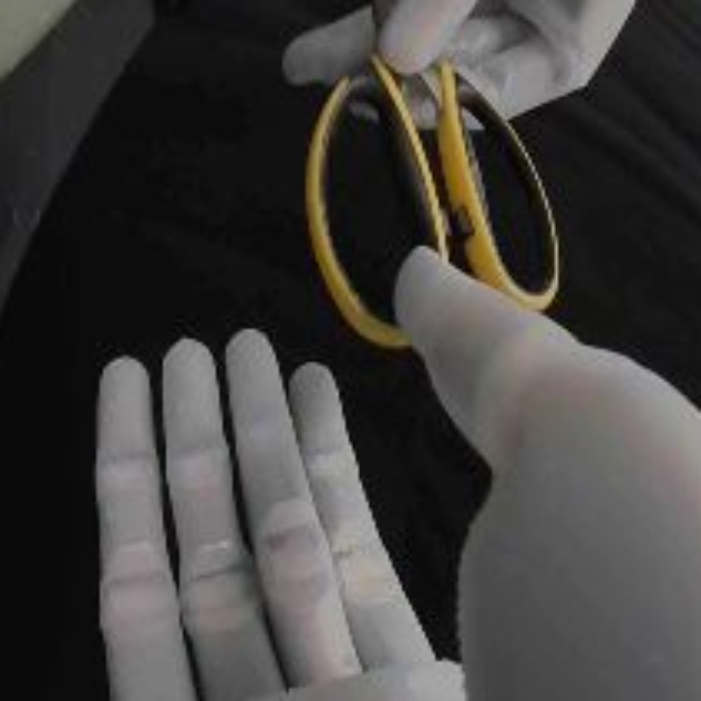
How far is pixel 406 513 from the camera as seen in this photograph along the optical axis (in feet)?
1.75

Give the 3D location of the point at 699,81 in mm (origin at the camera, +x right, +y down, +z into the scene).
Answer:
(985, -709, 1017)

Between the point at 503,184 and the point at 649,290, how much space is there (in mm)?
331

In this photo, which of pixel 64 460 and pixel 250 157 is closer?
pixel 64 460

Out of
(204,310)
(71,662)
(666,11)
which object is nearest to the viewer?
(71,662)

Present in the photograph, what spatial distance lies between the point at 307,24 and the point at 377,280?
1.419 feet

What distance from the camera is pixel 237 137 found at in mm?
655

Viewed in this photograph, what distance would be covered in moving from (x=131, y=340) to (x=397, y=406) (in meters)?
0.34

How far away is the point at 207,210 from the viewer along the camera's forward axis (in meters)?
0.61

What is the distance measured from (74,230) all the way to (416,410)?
50.9cm

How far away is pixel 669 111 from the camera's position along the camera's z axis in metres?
0.92

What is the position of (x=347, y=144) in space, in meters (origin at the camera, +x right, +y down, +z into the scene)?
(-0.012, -0.253, 0.683)

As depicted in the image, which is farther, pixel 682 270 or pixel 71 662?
pixel 682 270

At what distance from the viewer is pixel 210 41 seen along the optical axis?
71.0cm

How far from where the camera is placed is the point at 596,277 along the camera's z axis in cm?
70.7

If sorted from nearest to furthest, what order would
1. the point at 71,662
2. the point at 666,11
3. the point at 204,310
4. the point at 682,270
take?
the point at 71,662 < the point at 204,310 < the point at 682,270 < the point at 666,11

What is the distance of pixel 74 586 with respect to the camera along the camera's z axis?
1.466 ft

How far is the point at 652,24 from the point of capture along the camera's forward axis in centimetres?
105.1

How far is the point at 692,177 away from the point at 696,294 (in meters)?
0.29

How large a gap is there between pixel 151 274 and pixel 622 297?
0.75 metres

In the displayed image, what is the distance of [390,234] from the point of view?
0.65 m

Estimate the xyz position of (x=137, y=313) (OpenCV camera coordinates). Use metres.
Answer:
(-0.270, -0.043, 0.555)
